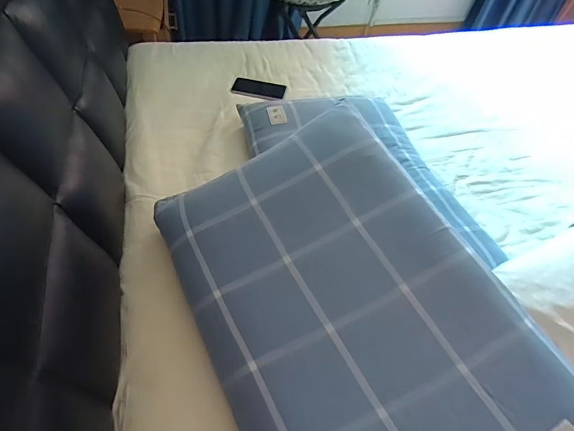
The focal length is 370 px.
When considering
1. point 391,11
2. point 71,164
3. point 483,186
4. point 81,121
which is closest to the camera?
point 71,164

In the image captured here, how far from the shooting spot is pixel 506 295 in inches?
20.59

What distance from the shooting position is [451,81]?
115.4 centimetres

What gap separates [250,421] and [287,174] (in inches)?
14.77

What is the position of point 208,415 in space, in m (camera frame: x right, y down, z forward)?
(-0.109, 0.278, 0.503)

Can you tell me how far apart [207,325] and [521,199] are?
2.607 feet

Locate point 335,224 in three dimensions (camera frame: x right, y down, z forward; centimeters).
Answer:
(7.6, 1.4, 58.0)

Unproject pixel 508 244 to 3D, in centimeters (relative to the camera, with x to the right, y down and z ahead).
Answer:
(47.6, 6.2, 80.9)

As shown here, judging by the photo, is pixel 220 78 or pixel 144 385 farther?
pixel 220 78

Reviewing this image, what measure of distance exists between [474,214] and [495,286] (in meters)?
0.374

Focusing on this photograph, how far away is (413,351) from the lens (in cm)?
49.6

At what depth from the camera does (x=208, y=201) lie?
62.7cm

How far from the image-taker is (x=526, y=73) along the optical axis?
1219mm

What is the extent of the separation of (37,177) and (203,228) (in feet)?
0.809

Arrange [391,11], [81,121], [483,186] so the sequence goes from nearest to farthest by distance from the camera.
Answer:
[81,121]
[483,186]
[391,11]

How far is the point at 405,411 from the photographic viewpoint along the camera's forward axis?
0.466m

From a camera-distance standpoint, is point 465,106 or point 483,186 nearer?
point 483,186

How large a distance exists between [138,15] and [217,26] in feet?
2.140

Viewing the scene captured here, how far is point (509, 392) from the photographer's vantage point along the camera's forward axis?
1.504ft

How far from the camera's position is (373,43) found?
133.5 cm

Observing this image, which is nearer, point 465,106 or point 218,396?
point 218,396

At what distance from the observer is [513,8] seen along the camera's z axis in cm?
213.4

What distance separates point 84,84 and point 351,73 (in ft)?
2.595
